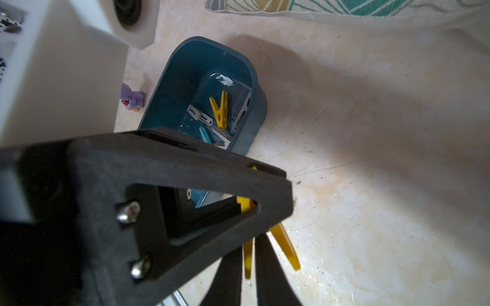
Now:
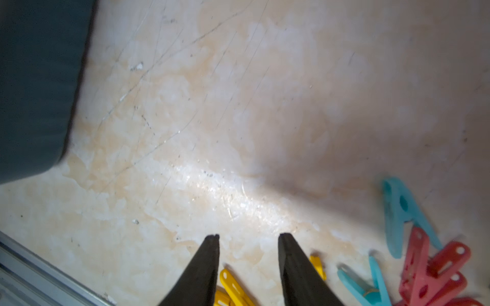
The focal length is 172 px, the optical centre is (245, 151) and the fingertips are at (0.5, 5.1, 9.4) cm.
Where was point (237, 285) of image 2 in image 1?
out of view
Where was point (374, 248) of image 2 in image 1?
out of view
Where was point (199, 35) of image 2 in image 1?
[331, 166]
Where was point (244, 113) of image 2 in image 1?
[362, 233]
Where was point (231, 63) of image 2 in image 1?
[356, 192]
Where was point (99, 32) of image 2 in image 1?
[256, 145]
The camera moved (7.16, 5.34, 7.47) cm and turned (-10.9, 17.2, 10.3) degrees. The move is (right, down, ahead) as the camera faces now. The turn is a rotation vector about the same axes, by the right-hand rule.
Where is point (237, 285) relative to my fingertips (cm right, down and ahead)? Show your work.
In image 1: out of view, so can't triangulate
Estimated depth ≈ 16.1 cm
Right of the camera ≈ -0.8 cm
Down from the camera ≈ 11.8 cm
From the fingertips = (right, down, depth) - fingertips = (-0.8, 11.8, 16.1) - (0.5, 5.1, 9.4) = (-1.3, 6.7, 6.7) cm
Between the fingers? no
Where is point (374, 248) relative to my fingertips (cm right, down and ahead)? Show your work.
In image 1: out of view, so can't triangulate
Estimated depth ≈ 13.7 cm
Right of the camera ≈ 10.3 cm
Down from the camera ≈ 7.3 cm
From the fingertips = (right, down, depth) - fingertips = (10.3, 7.3, 13.7) - (0.5, 5.1, 9.4) = (9.8, 2.2, 4.3) cm
Between the fingers? no
